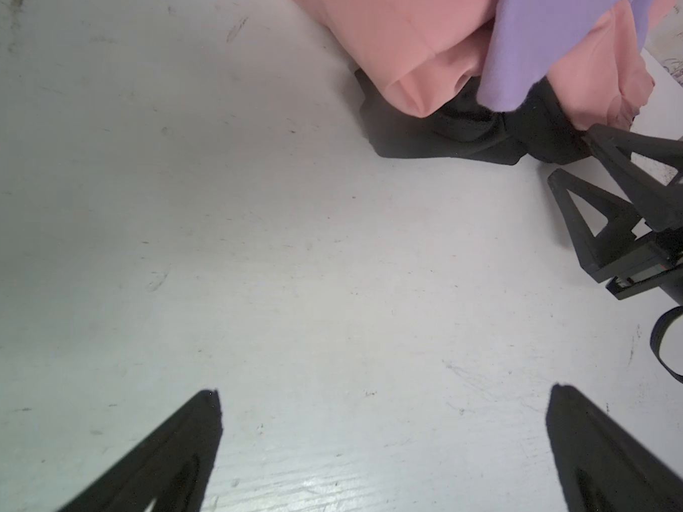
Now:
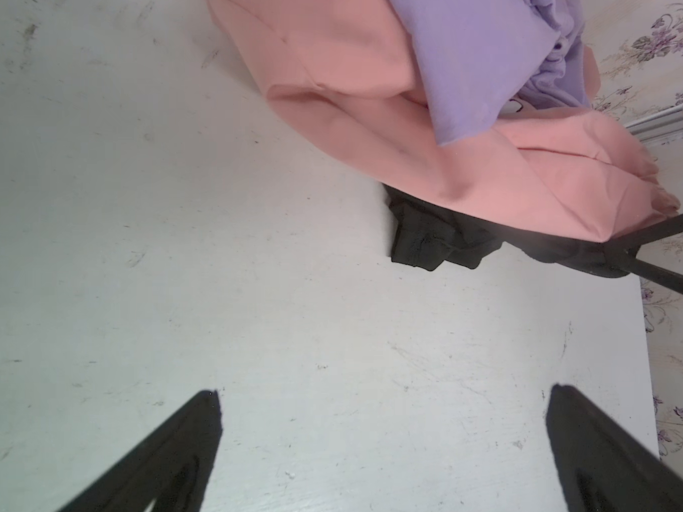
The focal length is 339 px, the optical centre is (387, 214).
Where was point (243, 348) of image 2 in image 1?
[283, 377]
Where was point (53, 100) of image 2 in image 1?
[51, 89]
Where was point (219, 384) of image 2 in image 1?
[257, 421]
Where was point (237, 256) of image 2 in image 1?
[274, 271]
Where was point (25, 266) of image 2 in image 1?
[29, 297]
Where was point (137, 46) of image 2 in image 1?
[148, 17]
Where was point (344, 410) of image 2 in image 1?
[395, 440]
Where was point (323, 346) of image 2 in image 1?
[371, 370]
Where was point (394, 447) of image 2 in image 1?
[449, 476]
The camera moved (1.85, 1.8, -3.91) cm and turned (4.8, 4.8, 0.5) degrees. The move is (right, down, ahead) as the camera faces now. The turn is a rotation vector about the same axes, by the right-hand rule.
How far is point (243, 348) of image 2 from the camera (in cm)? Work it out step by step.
Match in image 1: (283, 377)
Lens distortion: small, but non-square pixels can throw off triangulation
Depth by eye ~ 19.7 cm
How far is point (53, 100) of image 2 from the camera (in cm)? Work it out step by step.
Match in image 1: (51, 89)
Lens distortion: small, but non-square pixels can throw off triangulation
Depth by eye ~ 16.3 cm
